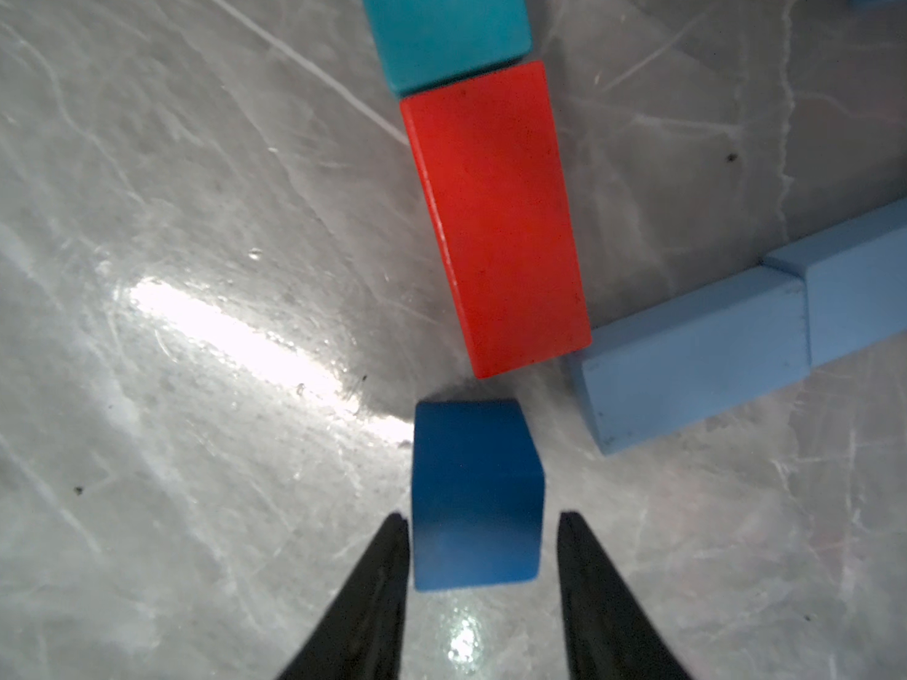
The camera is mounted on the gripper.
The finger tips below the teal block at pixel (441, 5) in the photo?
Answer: Yes.
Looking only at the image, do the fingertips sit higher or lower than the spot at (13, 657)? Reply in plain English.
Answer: In the image, the fingertips appear higher than the spot at (13, 657).
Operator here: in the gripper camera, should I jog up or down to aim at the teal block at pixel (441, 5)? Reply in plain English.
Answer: In the wrist camera frame, the gripper points at the teal block at pixel (441, 5) by going up.
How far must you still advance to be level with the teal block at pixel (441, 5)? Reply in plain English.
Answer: Only counting the approach direction, the teal block at pixel (441, 5) is forward of the fingertip plane by 29 mm.
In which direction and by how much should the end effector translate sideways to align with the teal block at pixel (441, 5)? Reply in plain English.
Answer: The side-to-side move that centers the gripper on the teal block at pixel (441, 5) is 9 mm to the left.
